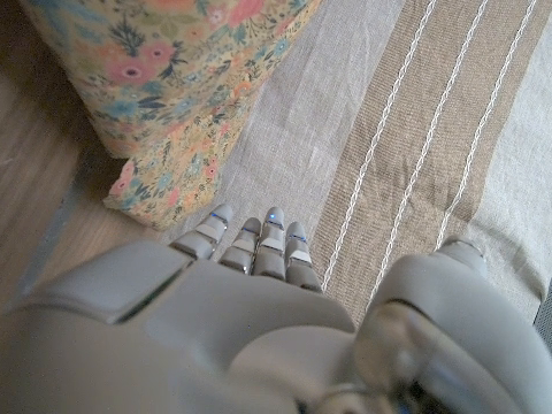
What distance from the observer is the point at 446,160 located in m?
0.512

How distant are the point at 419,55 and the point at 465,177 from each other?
0.864 feet

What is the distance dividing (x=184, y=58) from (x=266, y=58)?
0.124 m

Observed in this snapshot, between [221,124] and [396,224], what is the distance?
38.8 centimetres

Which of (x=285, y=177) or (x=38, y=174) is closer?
(x=38, y=174)

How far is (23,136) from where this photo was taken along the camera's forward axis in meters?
0.169

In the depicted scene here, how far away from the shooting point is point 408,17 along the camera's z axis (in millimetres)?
522

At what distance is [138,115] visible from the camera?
15.7cm

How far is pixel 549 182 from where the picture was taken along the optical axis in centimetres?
52.6

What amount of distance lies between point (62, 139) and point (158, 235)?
280mm

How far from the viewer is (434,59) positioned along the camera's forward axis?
1.709 ft

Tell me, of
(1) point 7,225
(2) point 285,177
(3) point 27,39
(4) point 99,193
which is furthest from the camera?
(2) point 285,177

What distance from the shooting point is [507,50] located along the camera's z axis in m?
0.527

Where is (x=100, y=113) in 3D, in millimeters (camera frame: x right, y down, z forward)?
(-89, -45, 149)

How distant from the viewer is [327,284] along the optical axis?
50.0 centimetres

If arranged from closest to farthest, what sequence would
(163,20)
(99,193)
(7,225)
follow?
(163,20), (7,225), (99,193)

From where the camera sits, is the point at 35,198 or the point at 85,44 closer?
the point at 85,44

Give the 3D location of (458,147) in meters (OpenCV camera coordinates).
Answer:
(0.402, -0.121, 0.515)

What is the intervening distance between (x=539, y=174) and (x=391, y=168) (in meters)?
0.380

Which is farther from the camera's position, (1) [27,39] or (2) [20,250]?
(2) [20,250]

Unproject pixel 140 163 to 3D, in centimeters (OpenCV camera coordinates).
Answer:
(-10.8, -3.2, 22.8)

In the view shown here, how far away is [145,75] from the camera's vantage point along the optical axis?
0.127 meters

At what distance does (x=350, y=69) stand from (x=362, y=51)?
0.152ft
